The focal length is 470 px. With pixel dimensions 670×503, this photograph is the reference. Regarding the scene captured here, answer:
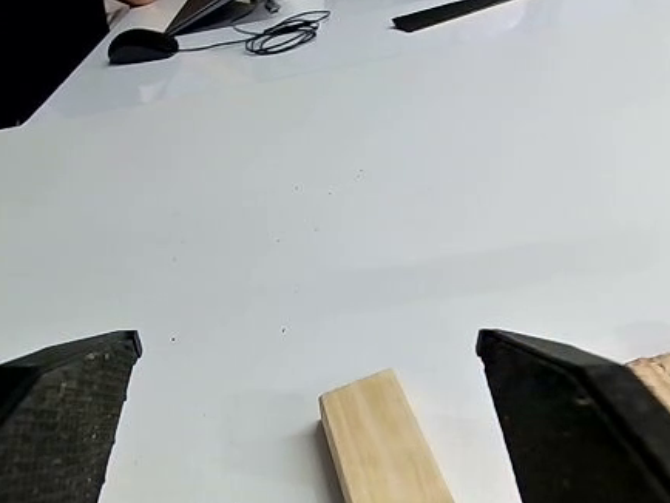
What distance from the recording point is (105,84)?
665mm

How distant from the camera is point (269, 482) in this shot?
18.4 cm

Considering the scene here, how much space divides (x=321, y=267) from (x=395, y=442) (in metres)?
0.139

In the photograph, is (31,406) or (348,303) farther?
(348,303)

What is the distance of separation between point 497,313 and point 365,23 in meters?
0.571

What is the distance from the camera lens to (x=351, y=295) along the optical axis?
0.887 ft

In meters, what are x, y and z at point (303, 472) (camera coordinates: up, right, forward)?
(-0.093, -0.013, 0.186)

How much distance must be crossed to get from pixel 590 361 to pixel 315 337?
0.185 meters

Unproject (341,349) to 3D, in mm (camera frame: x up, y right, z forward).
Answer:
(-51, 4, 238)

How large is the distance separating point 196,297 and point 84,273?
3.85 inches

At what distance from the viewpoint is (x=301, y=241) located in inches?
12.55

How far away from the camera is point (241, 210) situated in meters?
0.359

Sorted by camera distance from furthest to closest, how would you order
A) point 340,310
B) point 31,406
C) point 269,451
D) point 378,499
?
point 340,310
point 269,451
point 378,499
point 31,406

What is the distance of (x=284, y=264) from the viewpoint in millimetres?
300

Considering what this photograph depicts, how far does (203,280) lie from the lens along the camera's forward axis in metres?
0.297

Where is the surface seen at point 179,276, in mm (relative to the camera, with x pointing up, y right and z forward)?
(-17, -103, 302)

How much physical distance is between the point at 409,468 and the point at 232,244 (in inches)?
8.10

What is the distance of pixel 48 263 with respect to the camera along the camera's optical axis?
33.4 cm

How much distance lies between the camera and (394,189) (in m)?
0.355

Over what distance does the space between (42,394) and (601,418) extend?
2.97 inches

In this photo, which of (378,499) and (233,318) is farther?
(233,318)

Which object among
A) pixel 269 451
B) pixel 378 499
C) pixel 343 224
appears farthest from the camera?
pixel 343 224
